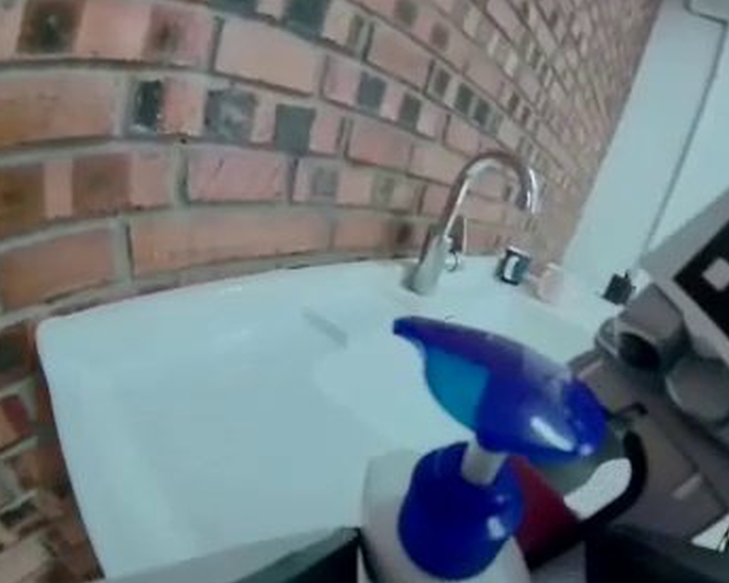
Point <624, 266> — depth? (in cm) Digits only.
131.2

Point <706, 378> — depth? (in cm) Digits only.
6.2

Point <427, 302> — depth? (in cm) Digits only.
54.7

